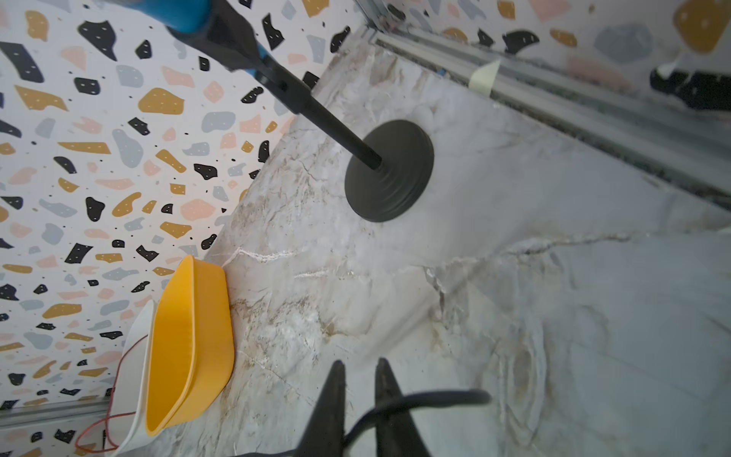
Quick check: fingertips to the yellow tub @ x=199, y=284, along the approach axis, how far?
11.0 inches

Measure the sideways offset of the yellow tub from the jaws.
left by 10.2 inches

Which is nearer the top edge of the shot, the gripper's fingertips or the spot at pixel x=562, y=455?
the gripper's fingertips

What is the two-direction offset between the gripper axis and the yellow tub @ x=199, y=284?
left by 10.2 inches and down by 7.2 inches

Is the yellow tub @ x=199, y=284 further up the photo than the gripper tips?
yes

